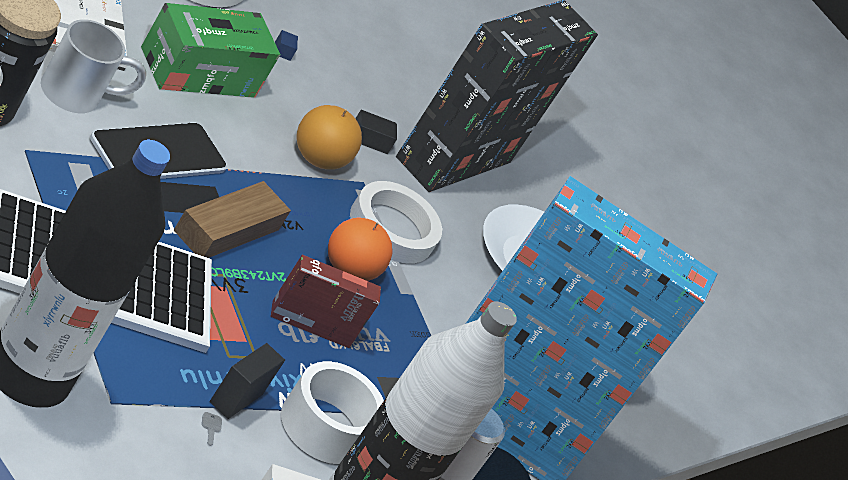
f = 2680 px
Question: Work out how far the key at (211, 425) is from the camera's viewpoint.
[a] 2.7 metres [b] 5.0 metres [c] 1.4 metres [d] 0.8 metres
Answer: [a] 2.7 metres

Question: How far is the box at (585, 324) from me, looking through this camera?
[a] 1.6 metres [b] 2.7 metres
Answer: [b] 2.7 metres

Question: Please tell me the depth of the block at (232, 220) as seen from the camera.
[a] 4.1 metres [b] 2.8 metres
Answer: [b] 2.8 metres

